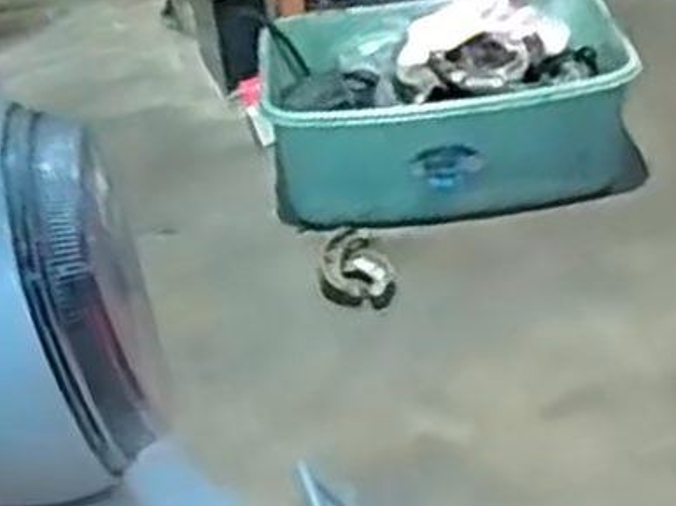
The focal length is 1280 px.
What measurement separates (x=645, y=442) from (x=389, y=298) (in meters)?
0.376

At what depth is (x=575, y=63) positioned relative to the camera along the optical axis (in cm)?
160.9

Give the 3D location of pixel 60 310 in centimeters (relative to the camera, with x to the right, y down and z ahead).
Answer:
(-5.6, 1.2, 26.0)

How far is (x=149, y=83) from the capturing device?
2237 millimetres

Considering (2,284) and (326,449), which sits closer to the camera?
(2,284)

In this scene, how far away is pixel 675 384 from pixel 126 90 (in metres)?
1.263

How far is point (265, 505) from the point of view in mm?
1141

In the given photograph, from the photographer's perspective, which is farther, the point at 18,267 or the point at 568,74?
the point at 568,74

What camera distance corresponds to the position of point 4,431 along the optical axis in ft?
0.867

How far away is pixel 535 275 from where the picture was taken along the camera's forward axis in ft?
4.592

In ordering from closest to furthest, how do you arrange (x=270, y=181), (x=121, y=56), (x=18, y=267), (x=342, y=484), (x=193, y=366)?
(x=18, y=267) < (x=342, y=484) < (x=193, y=366) < (x=270, y=181) < (x=121, y=56)

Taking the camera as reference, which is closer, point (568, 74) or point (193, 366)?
point (193, 366)

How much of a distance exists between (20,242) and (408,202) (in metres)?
1.271

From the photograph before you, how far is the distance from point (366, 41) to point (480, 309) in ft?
1.779

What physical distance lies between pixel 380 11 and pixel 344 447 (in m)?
0.806

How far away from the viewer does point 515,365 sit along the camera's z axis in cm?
127.4

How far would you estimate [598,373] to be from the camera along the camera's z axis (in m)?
1.237

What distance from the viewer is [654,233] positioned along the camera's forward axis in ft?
4.644

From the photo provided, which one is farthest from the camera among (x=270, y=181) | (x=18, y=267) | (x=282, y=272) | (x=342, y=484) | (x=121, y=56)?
(x=121, y=56)

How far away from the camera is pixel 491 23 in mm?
1732

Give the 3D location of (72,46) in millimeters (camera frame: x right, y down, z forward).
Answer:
(-486, -376, 2394)

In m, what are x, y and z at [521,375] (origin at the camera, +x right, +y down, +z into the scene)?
(0.180, 0.121, 1.258)

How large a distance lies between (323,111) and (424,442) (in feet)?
1.676
